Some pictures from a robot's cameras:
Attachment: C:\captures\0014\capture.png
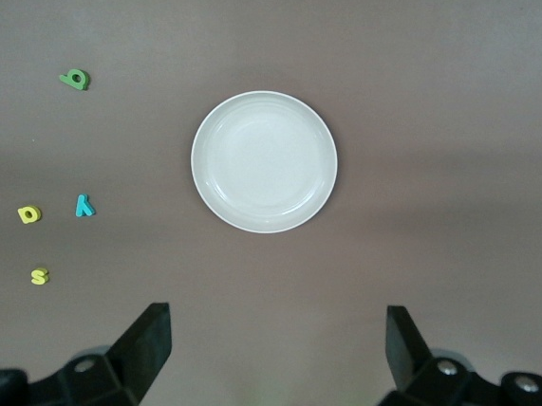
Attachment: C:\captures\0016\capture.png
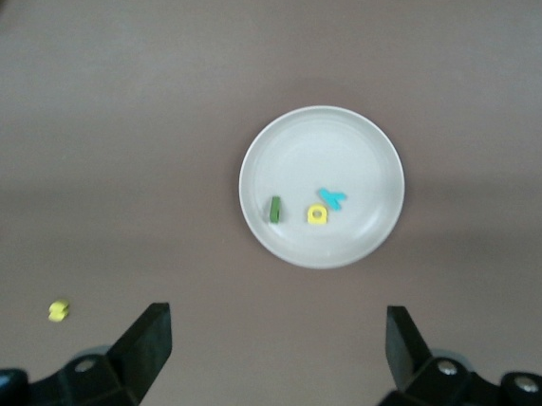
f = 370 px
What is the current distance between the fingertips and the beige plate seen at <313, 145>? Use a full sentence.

From the end effector fingertips to the beige plate seen at <313, 145> it is 11.9 inches.

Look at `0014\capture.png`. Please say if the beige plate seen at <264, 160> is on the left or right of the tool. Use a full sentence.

Relative to the gripper, the beige plate seen at <264, 160> is on the left.

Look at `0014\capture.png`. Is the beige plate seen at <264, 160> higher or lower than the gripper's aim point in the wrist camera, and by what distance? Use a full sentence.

In the tool frame, the up-or-down offset from the tool line to the beige plate seen at <264, 160> is 1.8 inches up.

